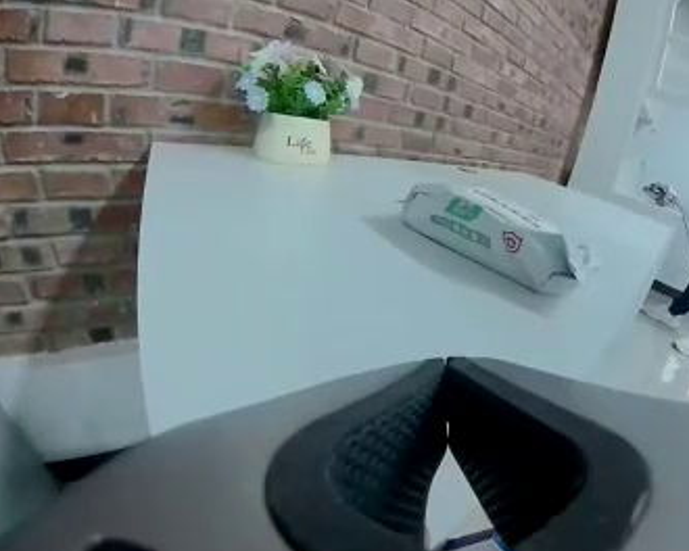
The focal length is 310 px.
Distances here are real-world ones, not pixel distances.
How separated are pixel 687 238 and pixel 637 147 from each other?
1.065m

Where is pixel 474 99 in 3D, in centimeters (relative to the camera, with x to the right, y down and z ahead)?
(36.6, -51.9, 77.3)

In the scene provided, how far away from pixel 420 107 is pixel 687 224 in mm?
2418

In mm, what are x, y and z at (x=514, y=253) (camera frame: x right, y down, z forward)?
(135, -14, 229)

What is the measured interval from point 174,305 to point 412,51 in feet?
2.369

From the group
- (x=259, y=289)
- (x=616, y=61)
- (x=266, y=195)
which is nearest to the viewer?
(x=259, y=289)

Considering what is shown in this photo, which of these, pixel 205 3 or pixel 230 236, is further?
pixel 205 3

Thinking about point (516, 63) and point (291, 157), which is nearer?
point (291, 157)

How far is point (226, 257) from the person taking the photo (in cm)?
22.4

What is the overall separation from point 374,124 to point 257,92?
0.337 meters

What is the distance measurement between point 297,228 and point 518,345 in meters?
0.203

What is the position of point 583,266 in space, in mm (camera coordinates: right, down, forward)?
(191, -1, 209)

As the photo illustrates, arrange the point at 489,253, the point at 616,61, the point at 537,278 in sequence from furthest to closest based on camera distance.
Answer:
the point at 616,61 → the point at 489,253 → the point at 537,278

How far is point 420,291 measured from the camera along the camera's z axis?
219mm

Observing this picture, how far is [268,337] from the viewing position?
0.541ft

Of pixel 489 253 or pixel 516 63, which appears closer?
pixel 489 253

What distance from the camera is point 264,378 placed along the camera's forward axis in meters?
0.142

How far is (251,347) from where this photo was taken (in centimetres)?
15.7

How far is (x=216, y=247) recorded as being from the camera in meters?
0.235

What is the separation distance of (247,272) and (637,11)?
6.198 ft

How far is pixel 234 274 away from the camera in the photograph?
20.8 cm

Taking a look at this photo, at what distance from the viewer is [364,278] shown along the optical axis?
0.227 m

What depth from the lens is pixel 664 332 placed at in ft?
4.321
